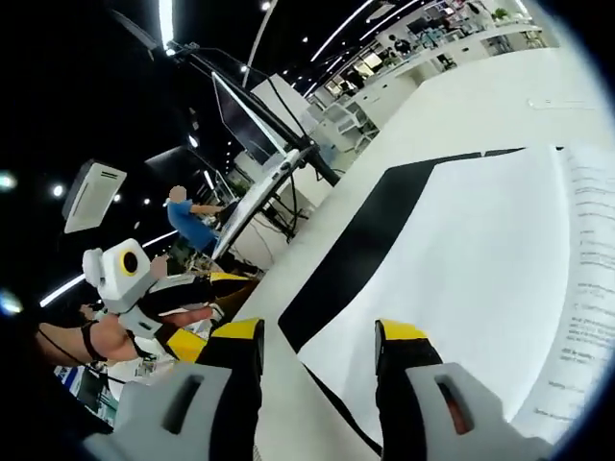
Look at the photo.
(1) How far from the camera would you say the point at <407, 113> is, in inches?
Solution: 18.6
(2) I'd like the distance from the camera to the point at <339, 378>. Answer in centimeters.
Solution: 14.1
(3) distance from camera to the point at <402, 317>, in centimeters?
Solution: 14.4
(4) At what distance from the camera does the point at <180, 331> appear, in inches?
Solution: 5.1
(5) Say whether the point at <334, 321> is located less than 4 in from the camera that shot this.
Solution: no
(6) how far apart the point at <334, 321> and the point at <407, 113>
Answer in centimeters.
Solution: 58.1
